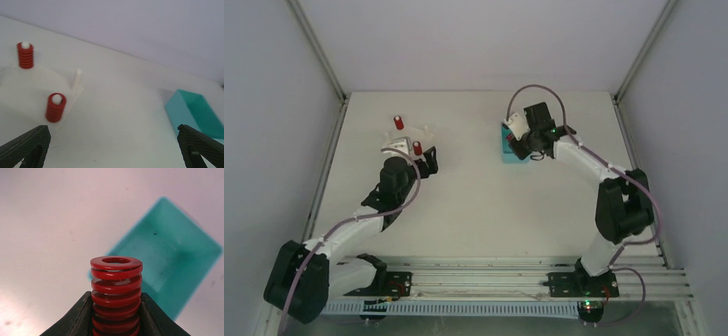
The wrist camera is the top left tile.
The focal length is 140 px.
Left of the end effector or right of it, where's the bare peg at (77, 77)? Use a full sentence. From the hand's current position, the bare peg at (77, 77) is to the left.
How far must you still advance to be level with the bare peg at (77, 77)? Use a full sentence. To be level with the bare peg at (77, 77), the gripper must still advance 191 mm.
